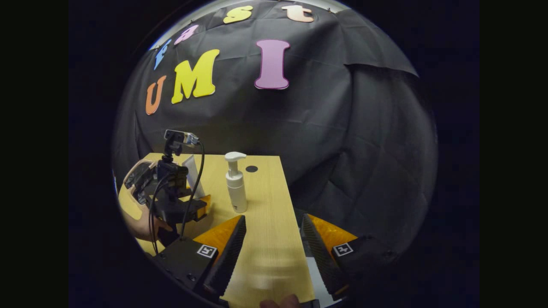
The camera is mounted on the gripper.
Is the spot at 334,93 nearer the camera than the spot at 273,273, or is it the reverse?
The spot at 273,273
Roughly how far is the spot at 302,67 from the spot at 273,273 in the actual scene? Round it.
About 92 cm
The spot at 194,248: less than 4 cm from camera?
No
How far from the spot at 194,248 is the spot at 268,121? Round it.
About 71 cm
Is the spot at 302,67 in excess of 90 cm from the lens?
No
Checking: how far is the spot at 268,121 from my camera right now? Round it.
About 69 cm
need distance the spot at 334,93 to the spot at 284,141
Round it.
About 42 cm
